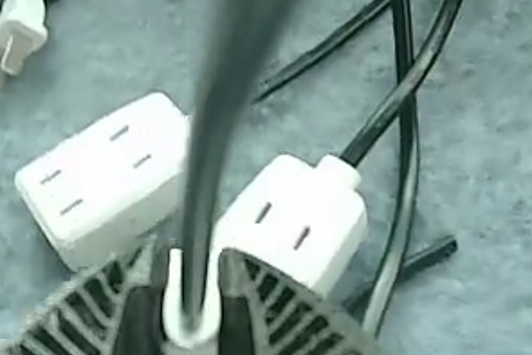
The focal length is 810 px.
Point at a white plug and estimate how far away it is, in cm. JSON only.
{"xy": [18, 31], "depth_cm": 26.1}
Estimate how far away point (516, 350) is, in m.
0.19
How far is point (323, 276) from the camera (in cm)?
19.4
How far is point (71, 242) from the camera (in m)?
0.21
